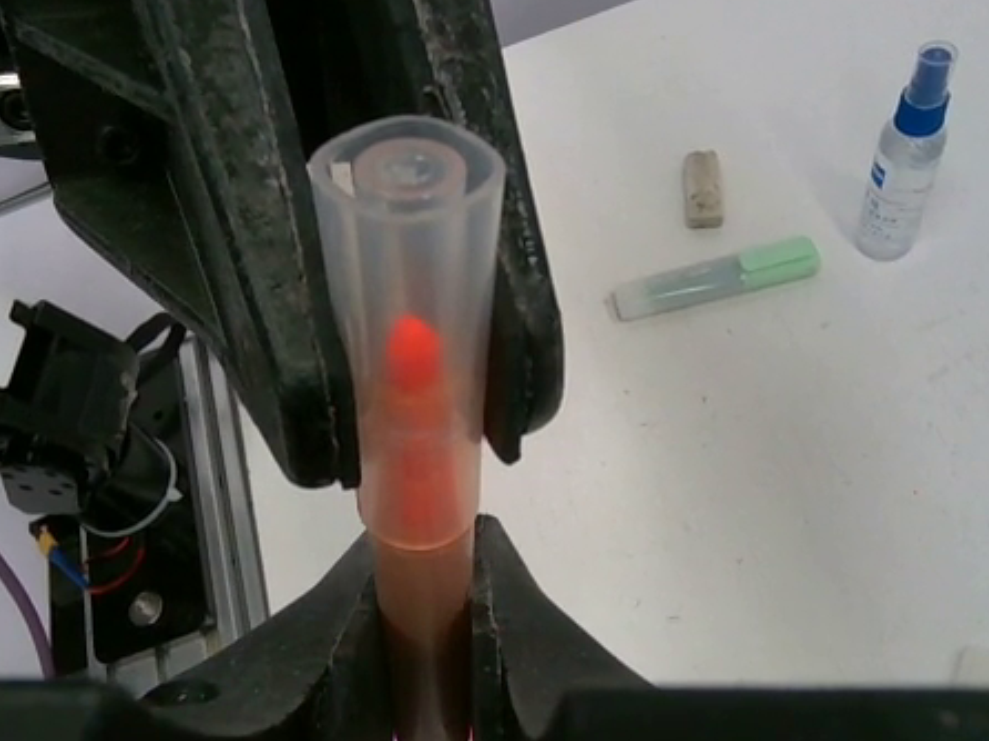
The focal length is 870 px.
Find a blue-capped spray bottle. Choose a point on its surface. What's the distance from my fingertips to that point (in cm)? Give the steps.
Where the fingertips would meet: at (438, 535), depth: about 14.9 cm
Blue-capped spray bottle: at (901, 147), depth: about 43.4 cm
Forward = object depth - fingertip depth = 43.4 - 14.9 = 28.5 cm
Right of the fingertips: about 22.1 cm
Down from the fingertips: about -16.3 cm
Straight-line distance = sqrt(forward^2 + right^2 + down^2) = sqrt(28.5^2 + 22.1^2 + (-16.3)^2) = 39.6 cm
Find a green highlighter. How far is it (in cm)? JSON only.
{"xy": [719, 278], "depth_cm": 50.3}
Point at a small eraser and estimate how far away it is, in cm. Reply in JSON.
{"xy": [701, 189], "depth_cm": 53.7}
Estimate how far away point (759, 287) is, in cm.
50.3
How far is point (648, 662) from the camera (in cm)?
42.2
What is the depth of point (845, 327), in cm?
48.5
